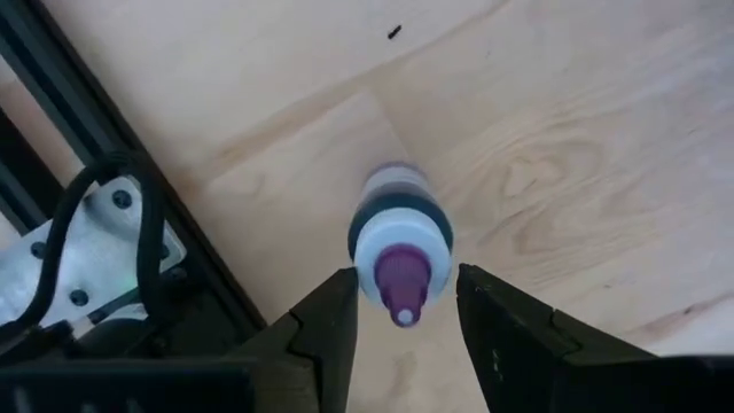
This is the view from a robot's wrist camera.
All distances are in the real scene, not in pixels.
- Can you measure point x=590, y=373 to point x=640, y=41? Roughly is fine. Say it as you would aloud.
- eighteen centimetres
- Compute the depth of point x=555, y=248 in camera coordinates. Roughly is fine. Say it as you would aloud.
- twenty centimetres
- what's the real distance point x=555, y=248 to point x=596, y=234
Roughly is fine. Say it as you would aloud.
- two centimetres
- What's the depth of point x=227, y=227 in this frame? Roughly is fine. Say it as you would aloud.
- twenty-one centimetres
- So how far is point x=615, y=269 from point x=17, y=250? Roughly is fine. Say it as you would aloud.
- thirty-one centimetres
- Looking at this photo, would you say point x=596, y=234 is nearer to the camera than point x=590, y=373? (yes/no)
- no
